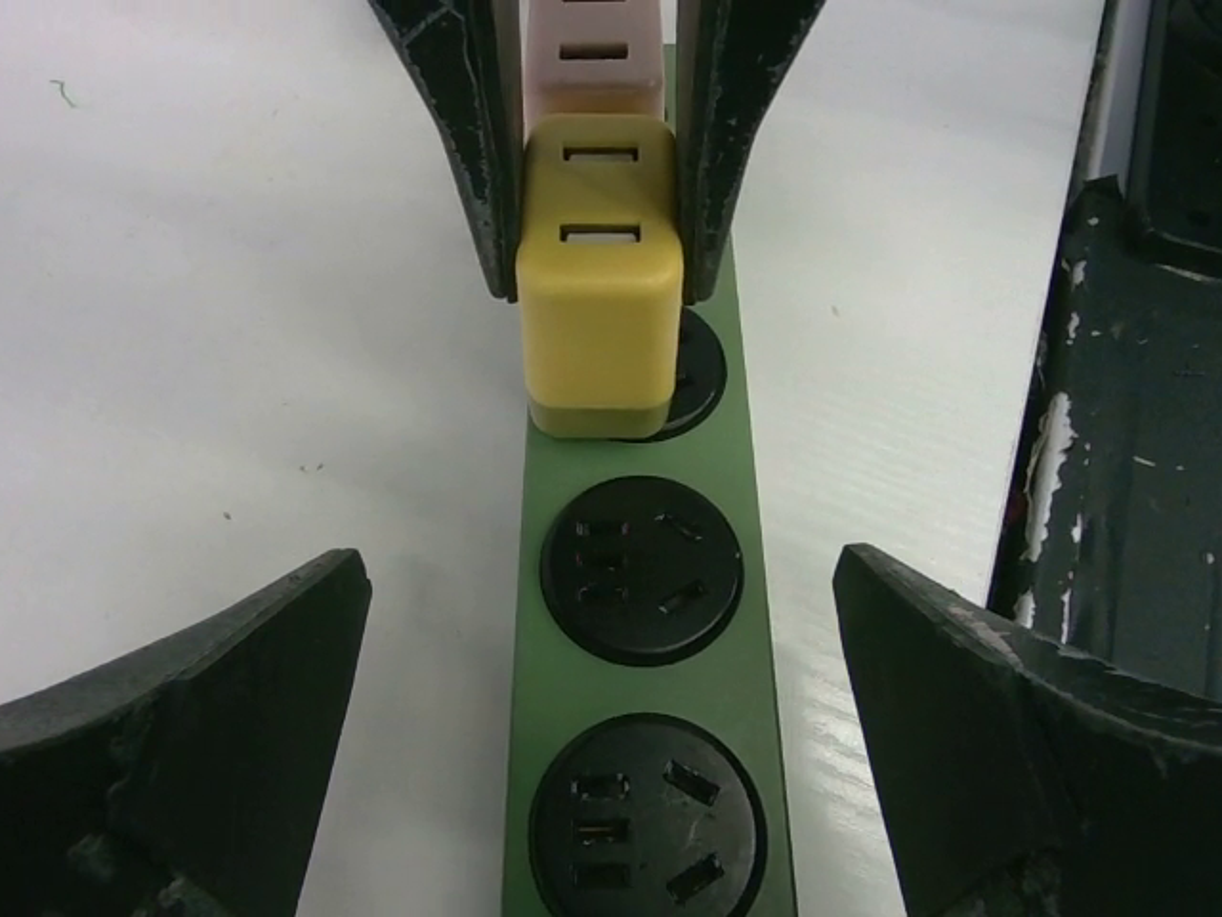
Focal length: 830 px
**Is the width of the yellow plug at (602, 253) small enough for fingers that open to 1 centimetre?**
no

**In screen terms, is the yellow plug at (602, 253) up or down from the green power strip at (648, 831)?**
up

